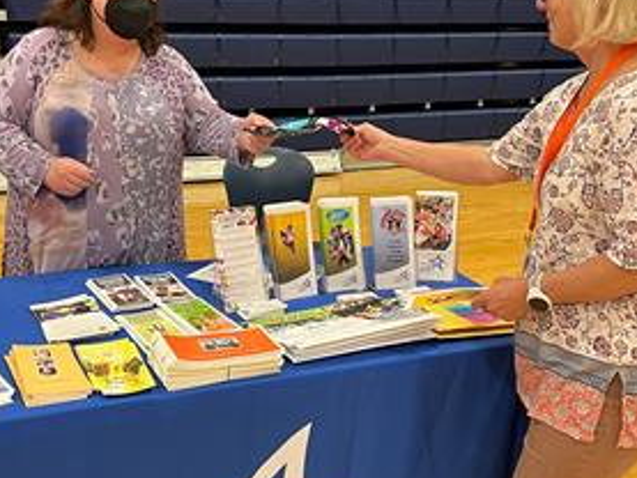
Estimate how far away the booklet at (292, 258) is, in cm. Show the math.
Edge pixels: (285, 202), (293, 300)
True size ≈ 22.0 cm
Size in the image = √((293 − 285)² + (300 − 202)²) = 98 px
Focal length ≈ 910 px
Depth = focal length × true size / size in the image = 910 × 22.0 / 98 = 204.3 cm
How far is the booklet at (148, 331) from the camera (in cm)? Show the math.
Edge pixels: (117, 319), (185, 330)
True size ≈ 13.8 cm
Size in the image = √((185 − 117)² + (330 − 319)²) = 69 px
Depth = focal length × true size / size in the image = 910 × 13.8 / 69 = 182.0 cm
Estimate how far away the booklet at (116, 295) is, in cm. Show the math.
Edge pixels: (86, 281), (154, 306)
True size ≈ 15.9 cm
Size in the image = √((154 − 86)² + (306 − 281)²) = 72 px
Depth = focal length × true size / size in the image = 910 × 15.9 / 72 = 201.0 cm
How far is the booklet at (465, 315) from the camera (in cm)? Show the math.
Edge pixels: (412, 295), (512, 332)
True size ≈ 22.5 cm
Size in the image = √((512 − 412)² + (332 − 295)²) = 107 px
Depth = focal length × true size / size in the image = 910 × 22.5 / 107 = 191.4 cm
